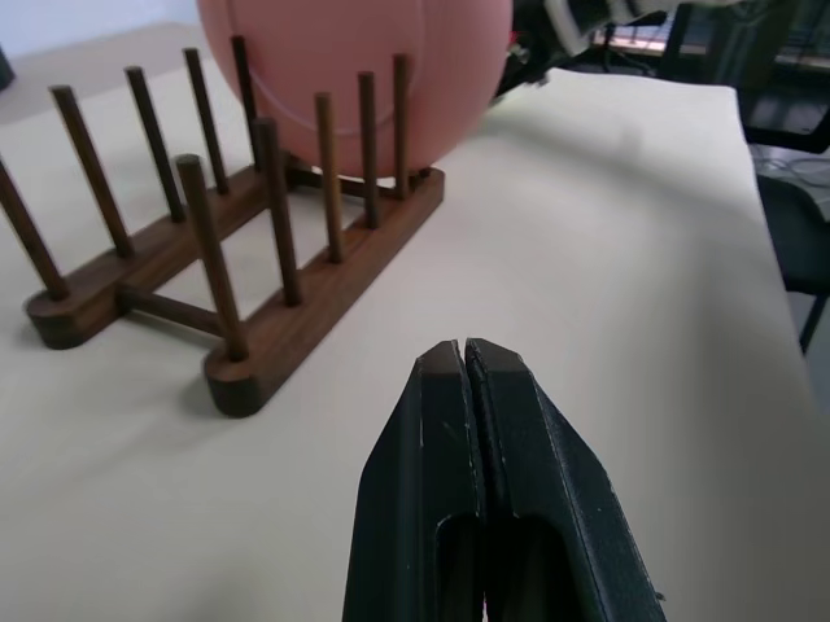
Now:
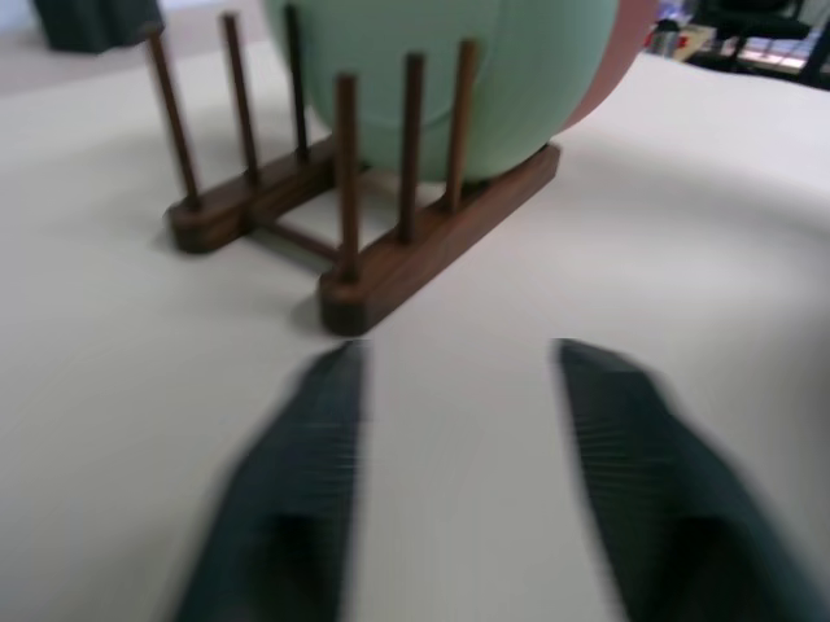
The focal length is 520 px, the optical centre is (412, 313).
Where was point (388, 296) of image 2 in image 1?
[281, 363]
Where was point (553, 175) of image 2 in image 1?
[440, 200]
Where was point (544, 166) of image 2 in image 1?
[429, 194]
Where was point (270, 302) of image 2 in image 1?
[156, 389]
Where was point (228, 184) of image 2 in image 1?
[94, 264]
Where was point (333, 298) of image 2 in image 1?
[222, 378]
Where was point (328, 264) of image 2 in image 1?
[217, 334]
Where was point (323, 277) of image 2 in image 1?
[208, 358]
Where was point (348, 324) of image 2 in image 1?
[240, 404]
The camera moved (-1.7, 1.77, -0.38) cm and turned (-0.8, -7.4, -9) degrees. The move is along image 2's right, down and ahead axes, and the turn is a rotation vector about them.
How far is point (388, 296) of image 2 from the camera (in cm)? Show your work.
Match in image 1: (281, 363)
Lens distortion: small
Corrected for the turn = (281, 363) rotated by (0.8, 7.4, 9) degrees = (345, 339)
Shift in x = 345 - 388 = -43 px
Pixels from centre = 345 - 412 = -67 px
Depth = (focal length * move right - pixels from centre * move ahead) / shift = (520 * (-1.7) - (-67) * (-0.38)) / (-43) = (-884 - 25.46) / (-43) = -909.46 / (-43) = 21.2 cm
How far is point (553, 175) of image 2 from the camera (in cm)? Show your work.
Match in image 1: (440, 200)
Lens distortion: small
Corrected for the turn = (440, 200) rotated by (0.8, 7.4, 9) degrees = (527, 202)
Shift in y = 202 - 175 = 27 px
Pixels from centre = 202 - 313 = -111 px
Depth = (focal length * move down - pixels from centre * move ahead) / shift = (520 * 1.77 - (-111) * (-0.38)) / 27 = (920.4 - 42.18) / 27 = 878.22 / 27 = 32.5 cm
